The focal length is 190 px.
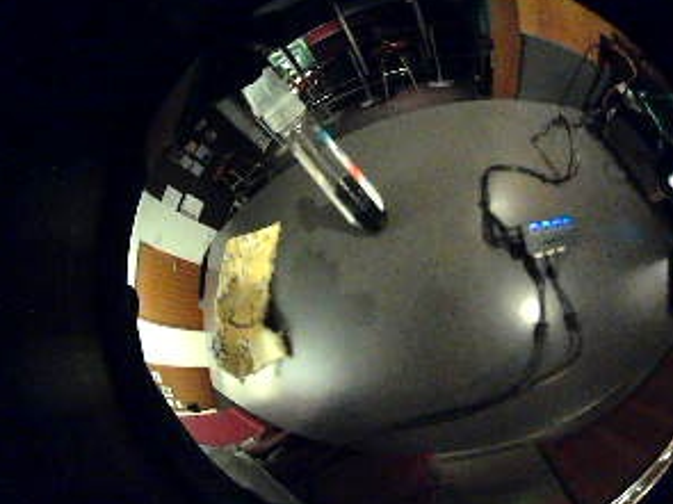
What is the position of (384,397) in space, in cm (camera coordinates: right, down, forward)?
(4.5, 19.4, 19.4)

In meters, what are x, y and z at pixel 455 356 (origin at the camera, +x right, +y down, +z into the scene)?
(0.126, 0.124, 0.161)

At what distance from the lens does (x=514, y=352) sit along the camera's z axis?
0.118 meters

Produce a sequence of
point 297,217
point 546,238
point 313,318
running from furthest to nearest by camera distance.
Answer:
point 297,217 > point 313,318 > point 546,238

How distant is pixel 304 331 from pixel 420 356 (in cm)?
19.5

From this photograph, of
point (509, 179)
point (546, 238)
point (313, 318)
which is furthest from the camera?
point (313, 318)

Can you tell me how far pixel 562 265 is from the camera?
102mm

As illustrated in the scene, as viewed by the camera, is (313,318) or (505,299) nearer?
(505,299)

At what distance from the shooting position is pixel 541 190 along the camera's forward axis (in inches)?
5.49

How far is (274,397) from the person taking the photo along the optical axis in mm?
316

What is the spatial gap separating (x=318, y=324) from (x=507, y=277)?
11.08 inches

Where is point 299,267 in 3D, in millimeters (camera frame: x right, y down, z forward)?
(-69, 29, 353)

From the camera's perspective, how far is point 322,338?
0.911 ft

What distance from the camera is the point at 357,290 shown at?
267 mm

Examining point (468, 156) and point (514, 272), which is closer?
point (514, 272)

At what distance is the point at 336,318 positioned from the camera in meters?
0.273

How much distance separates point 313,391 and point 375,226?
29.1 cm

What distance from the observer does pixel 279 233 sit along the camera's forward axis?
0.432 metres

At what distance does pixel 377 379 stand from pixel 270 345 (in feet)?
0.706

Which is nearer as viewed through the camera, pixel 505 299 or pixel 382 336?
pixel 505 299

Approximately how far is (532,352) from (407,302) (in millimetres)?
174

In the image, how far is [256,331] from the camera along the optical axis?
13.15 inches

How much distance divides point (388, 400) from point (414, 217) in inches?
10.23
